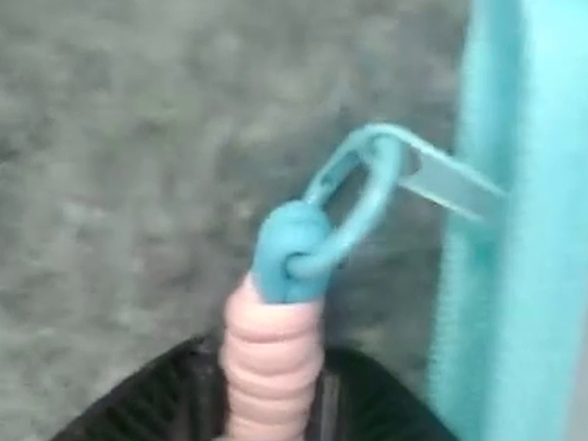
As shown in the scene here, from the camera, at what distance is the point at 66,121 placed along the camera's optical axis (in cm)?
10.1

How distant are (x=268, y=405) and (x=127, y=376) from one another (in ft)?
0.083

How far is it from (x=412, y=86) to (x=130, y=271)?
0.051m

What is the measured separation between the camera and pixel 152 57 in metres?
0.097

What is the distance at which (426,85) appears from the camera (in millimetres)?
98

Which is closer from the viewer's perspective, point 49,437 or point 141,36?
point 141,36

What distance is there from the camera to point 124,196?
105 millimetres

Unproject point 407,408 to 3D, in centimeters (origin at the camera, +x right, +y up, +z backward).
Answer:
(1.7, -2.8, -10.5)

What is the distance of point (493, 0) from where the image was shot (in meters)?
0.093

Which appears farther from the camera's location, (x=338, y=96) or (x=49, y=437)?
(x=49, y=437)

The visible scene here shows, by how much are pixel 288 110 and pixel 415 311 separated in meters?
0.038

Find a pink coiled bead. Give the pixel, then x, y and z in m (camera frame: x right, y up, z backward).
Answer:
(268, 340), at (-0.004, -0.018, -0.104)

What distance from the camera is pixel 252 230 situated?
0.107 metres

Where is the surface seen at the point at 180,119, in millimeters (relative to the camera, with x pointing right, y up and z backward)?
(-16, 14, -101)

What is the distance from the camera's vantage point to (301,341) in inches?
4.11

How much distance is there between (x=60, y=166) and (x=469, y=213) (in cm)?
5.9

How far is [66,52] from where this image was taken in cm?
9.7
